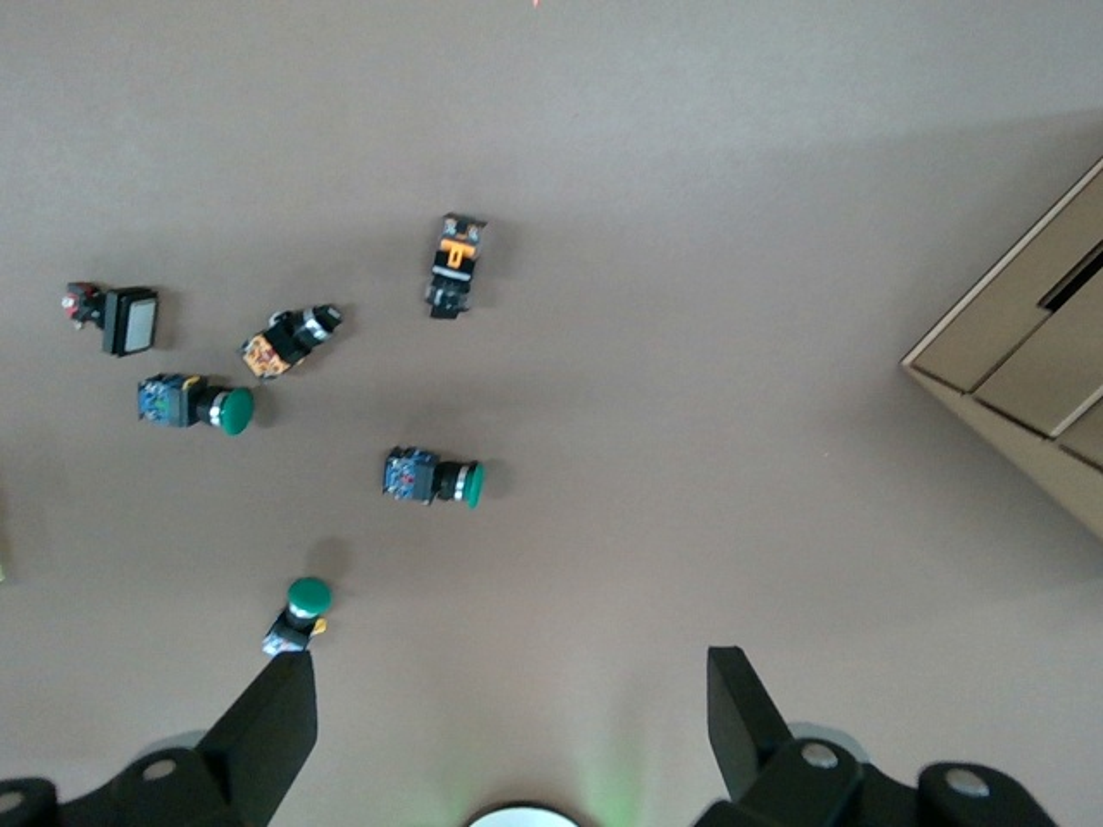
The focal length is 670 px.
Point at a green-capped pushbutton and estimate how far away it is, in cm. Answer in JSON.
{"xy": [307, 595], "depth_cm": 58.4}
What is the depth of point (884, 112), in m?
0.47
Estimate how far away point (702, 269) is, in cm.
50.7
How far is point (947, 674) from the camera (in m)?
0.63
